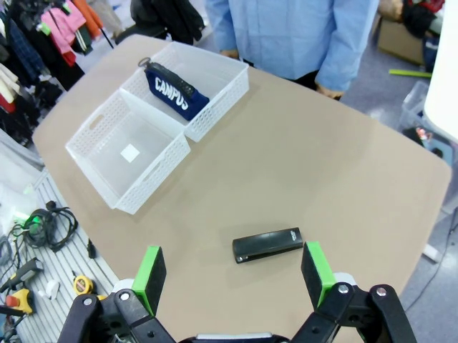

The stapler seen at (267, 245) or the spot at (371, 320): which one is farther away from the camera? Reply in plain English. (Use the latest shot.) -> The stapler seen at (267, 245) is more distant.
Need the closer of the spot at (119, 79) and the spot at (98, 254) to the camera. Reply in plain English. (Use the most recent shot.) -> the spot at (98, 254)
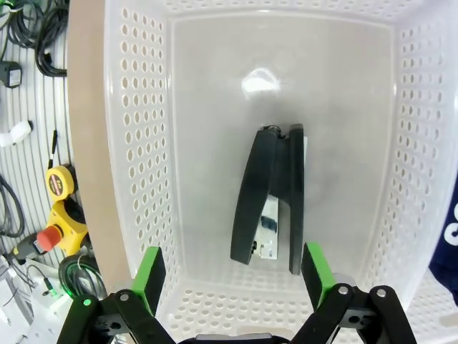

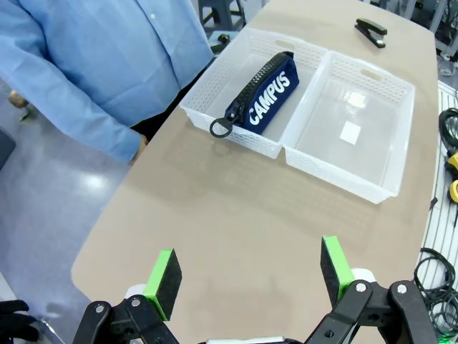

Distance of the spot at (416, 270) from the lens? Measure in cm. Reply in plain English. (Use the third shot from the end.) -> Depth: 105 cm.
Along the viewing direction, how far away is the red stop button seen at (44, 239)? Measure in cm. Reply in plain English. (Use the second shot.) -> 35 cm.
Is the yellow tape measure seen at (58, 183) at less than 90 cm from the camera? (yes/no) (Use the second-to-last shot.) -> yes
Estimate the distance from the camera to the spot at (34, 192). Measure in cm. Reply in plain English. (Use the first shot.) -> It's about 85 cm away.
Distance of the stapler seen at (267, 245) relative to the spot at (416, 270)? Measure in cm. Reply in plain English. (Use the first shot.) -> Close to 120 cm.
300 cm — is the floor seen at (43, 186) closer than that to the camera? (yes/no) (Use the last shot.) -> yes
